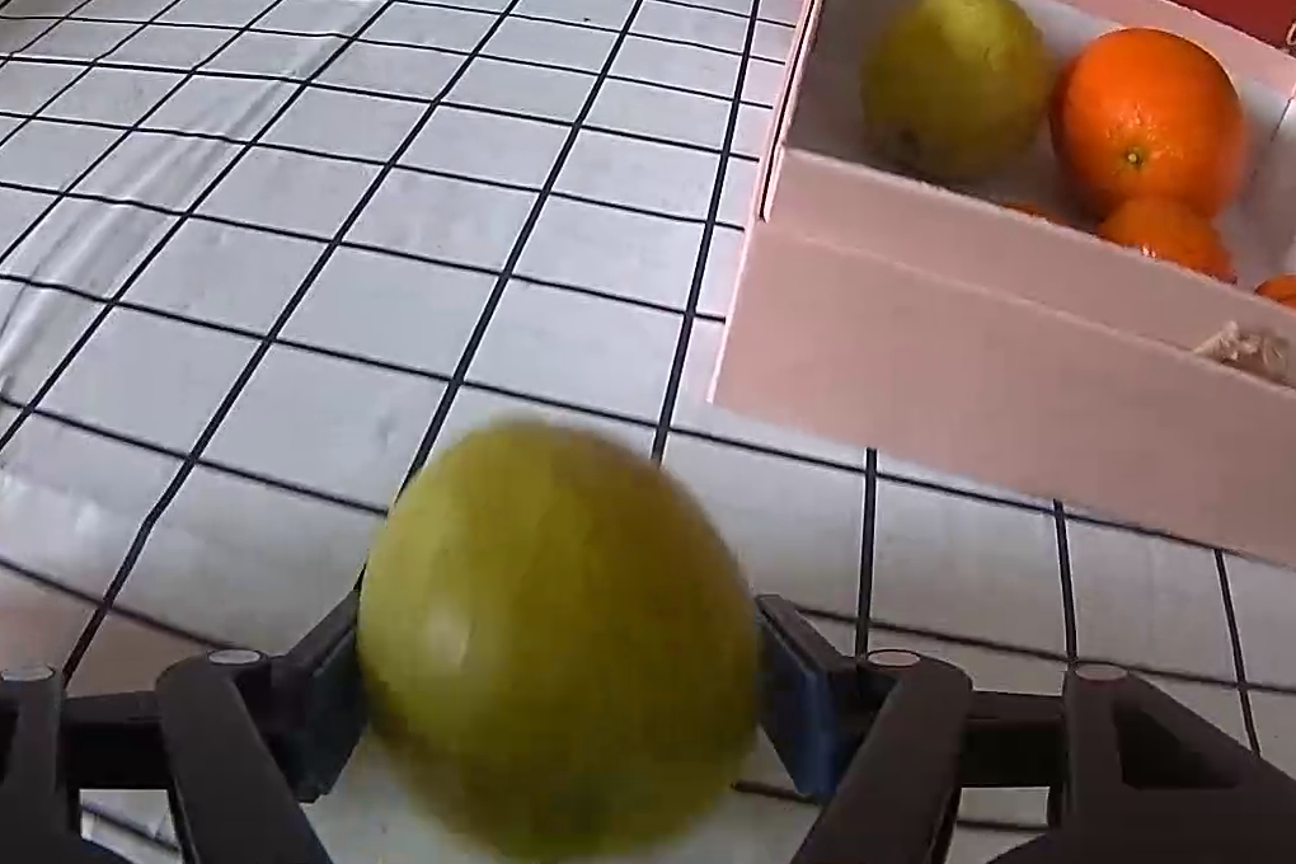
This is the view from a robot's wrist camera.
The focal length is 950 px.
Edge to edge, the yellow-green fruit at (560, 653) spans 1.8 inches.
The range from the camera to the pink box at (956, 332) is 6.9 inches.
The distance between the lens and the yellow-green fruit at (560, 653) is 3.8 inches.
